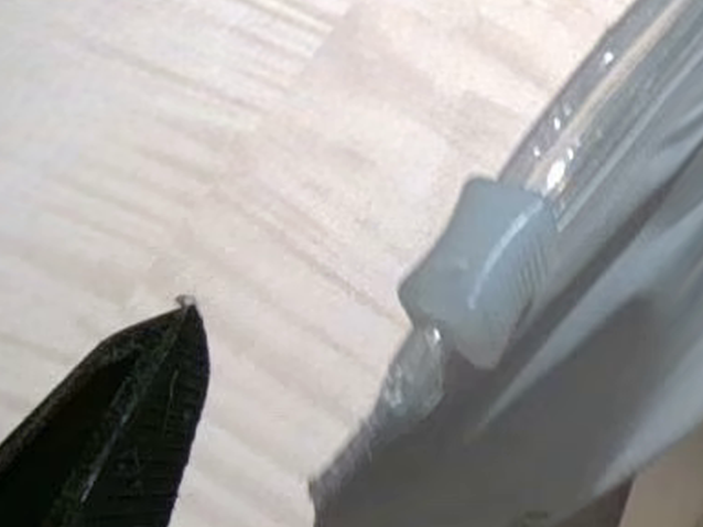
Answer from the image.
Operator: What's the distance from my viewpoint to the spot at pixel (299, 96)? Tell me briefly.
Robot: From the lens, the spot at pixel (299, 96) is about 33.9 centimetres away.
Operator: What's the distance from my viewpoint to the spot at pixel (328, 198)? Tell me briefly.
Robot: From the lens, the spot at pixel (328, 198) is about 31.8 centimetres away.
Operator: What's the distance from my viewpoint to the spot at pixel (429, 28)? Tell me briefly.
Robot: From the lens, the spot at pixel (429, 28) is about 37.2 centimetres away.
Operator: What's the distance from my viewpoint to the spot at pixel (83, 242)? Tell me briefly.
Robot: From the lens, the spot at pixel (83, 242) is about 29.0 centimetres away.
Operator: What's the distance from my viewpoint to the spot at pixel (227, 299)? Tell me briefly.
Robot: From the lens, the spot at pixel (227, 299) is about 29.0 centimetres away.
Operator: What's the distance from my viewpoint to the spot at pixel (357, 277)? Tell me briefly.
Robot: From the lens, the spot at pixel (357, 277) is about 30.4 centimetres away.
